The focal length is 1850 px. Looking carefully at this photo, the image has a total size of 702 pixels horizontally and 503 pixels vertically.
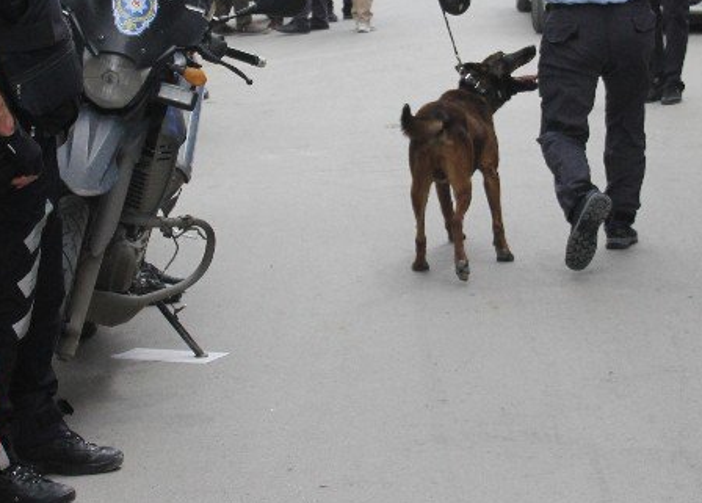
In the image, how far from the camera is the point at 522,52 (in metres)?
8.50

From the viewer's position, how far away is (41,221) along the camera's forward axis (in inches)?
206

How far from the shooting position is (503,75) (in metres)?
8.48

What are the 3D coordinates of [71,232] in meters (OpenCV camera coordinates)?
(-0.96, -0.06, 6.33)

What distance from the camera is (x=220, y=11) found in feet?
57.4

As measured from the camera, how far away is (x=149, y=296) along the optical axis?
6628 millimetres

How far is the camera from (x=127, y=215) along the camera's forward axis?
6557mm

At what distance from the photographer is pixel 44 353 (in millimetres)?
5640

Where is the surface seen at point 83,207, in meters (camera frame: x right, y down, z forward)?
(-0.92, -0.15, 6.35)

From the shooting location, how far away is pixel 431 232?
9.09 m

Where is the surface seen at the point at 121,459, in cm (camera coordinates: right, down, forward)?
(-72, 65, 578)

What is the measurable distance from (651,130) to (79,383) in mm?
5663

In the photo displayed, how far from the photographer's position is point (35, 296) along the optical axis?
551 centimetres
